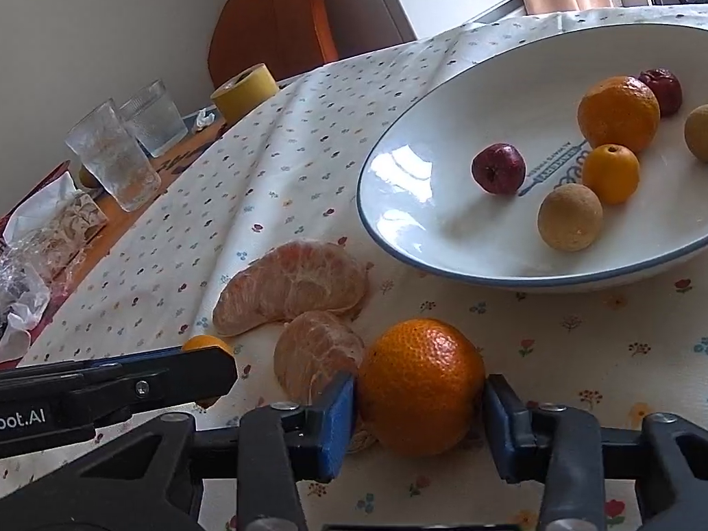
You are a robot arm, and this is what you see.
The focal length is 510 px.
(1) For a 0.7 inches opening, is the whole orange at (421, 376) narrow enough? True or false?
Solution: False
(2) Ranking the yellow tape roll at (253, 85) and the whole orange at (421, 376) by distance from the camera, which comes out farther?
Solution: The yellow tape roll is the farther one.
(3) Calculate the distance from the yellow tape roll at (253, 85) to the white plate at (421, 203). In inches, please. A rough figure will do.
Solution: The distance is about 16 inches.
